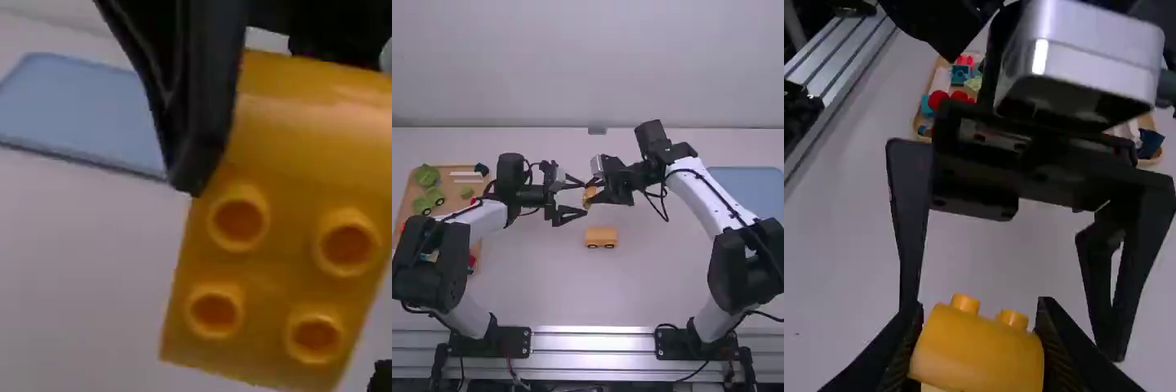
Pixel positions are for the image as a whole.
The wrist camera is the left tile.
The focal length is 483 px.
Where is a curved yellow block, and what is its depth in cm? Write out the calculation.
Location: (279, 270)
Edge pixels: (250, 384), (341, 67)
Size in pixels = √((341 − 250)² + (384 − 67)²) = 330 px
Real size ≈ 5.3 cm
Depth = focal length × real size ÷ size in pixels = 483 × 5.3 ÷ 330 = 7.8 cm
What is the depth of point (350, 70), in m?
0.07
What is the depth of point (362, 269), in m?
0.07
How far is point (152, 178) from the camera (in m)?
0.51
